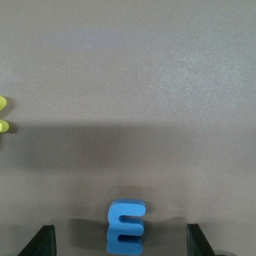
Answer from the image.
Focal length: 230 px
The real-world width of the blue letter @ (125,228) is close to 23 mm.
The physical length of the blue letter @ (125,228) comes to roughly 38 mm.
